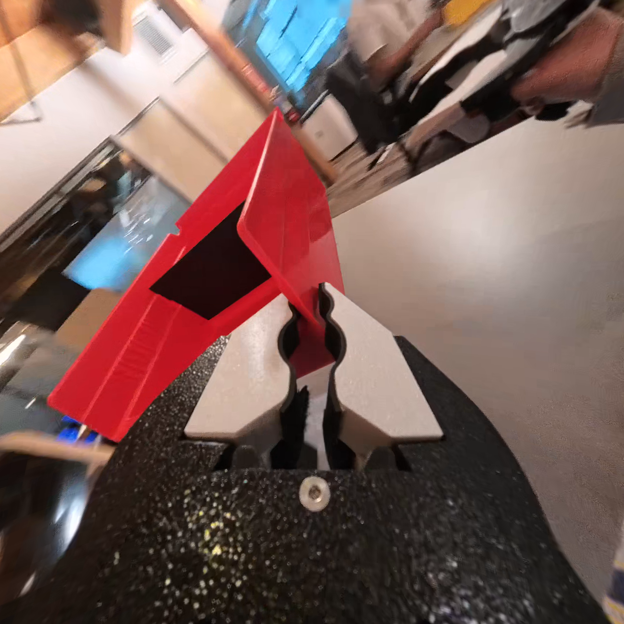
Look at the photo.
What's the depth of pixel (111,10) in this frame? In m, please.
2.94 meters
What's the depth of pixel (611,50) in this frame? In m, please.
0.21 meters
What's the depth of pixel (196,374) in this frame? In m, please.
0.08 meters
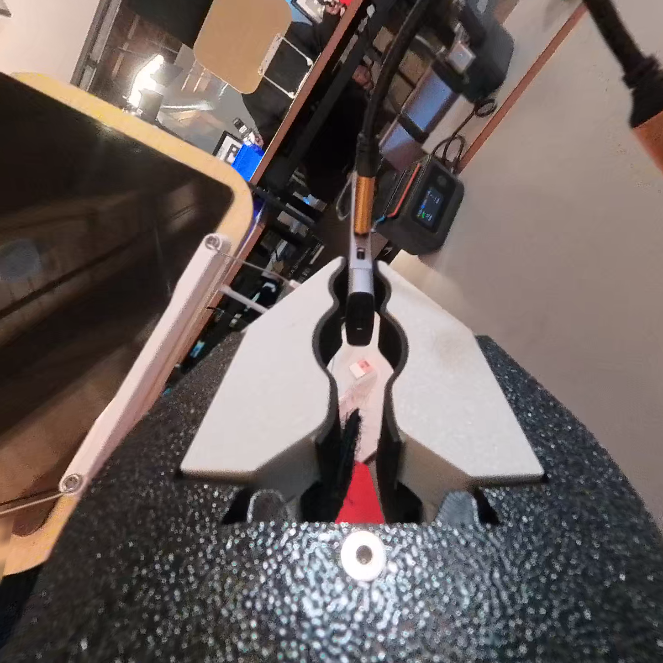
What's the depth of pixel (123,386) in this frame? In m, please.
0.28 meters
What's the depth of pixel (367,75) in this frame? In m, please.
1.41 meters
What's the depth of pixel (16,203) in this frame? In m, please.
0.30 meters
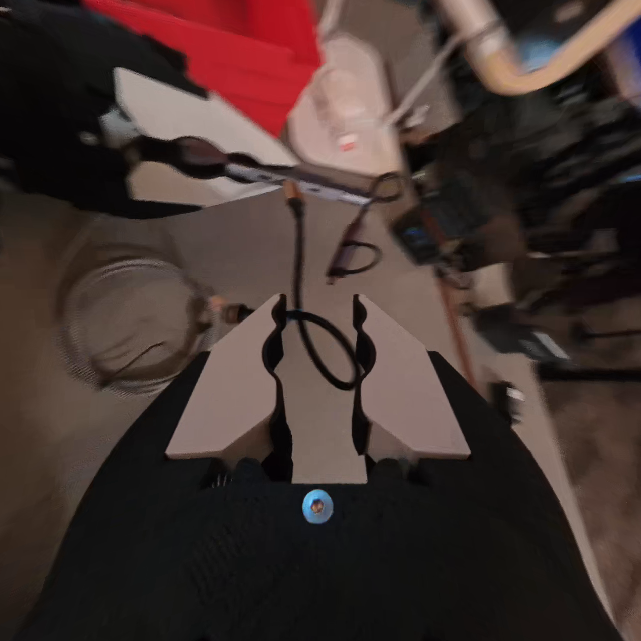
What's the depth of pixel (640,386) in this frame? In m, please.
2.41 meters
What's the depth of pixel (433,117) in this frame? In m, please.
0.48 meters
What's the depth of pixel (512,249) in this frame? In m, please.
0.42 meters
